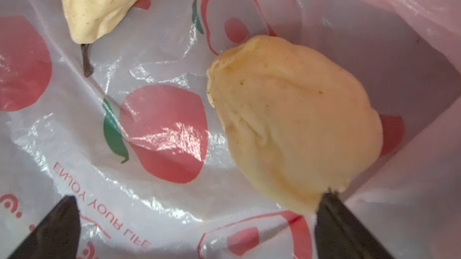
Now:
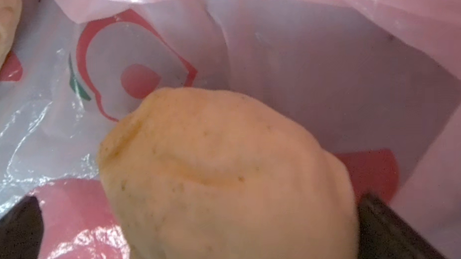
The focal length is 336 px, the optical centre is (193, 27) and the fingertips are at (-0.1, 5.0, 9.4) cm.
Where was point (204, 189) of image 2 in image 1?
[299, 91]
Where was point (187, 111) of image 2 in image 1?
[287, 49]
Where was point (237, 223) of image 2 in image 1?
[317, 113]
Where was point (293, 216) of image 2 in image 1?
[351, 117]
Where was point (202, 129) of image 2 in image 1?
[299, 60]
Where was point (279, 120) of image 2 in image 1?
[342, 69]
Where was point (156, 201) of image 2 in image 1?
[267, 92]
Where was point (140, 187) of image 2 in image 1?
[256, 83]
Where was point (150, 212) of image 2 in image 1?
[262, 97]
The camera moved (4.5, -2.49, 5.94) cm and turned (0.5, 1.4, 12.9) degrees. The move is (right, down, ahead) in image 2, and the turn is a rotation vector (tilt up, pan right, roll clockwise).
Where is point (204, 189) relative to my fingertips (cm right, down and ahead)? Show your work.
In image 1: (299, 91)
Lens distortion: small
Corrected for the turn = (299, 91) rotated by (-0.5, -1.4, -12.9) degrees = (302, 69)
Shift in y = 69 - 189 = -120 px
Pixels from centre = 69 - 27 = 42 px
Depth = (focal length * move down - pixels from centre * move ahead) / shift = (336 * (-2.49) - 42 * 5.94) / (-120) = (-836.64 - 249.48) / (-120) = -1086.12 / (-120) = 9.1 cm
Right of the camera ~ 0.3 cm
Down from the camera ~ 4.1 cm
Offset = (right, down, depth) - fingertips = (0.3, 4.1, 9.1) - (-0.1, 5.0, 9.4) = (0.4, -0.9, -0.3) cm
Is that point where the fingertips would close? yes
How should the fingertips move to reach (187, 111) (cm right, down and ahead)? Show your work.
In image 1: (287, 49)
Lens distortion: small
Corrected for the turn = (287, 49) rotated by (-0.5, -1.4, -12.9) degrees = (281, 31)
Shift in x = 281 - 187 = 94 px
Pixels from centre = 281 - 193 = 88 px
Depth = (focal length * move right - pixels from centre * move ahead) / shift = (336 * 4.5 - 88 * 5.94) / 94 = (1512 - 522.72) / 94 = 989.28 / 94 = 10.5 cm
Right of the camera = (x - centre x) * depth / focal length = (187 - 193) * 10.5 / 336 = -0.2 cm
Down from the camera = (y - centre y) * depth / focal length = (111 - 27) * 10.5 / 336 = 2.6 cm
Offset = (right, down, depth) - fingertips = (-0.2, 2.6, 10.5) - (-0.1, 5.0, 9.4) = (-0.1, -2.4, 1.1) cm
Is that point where the fingertips would close? no
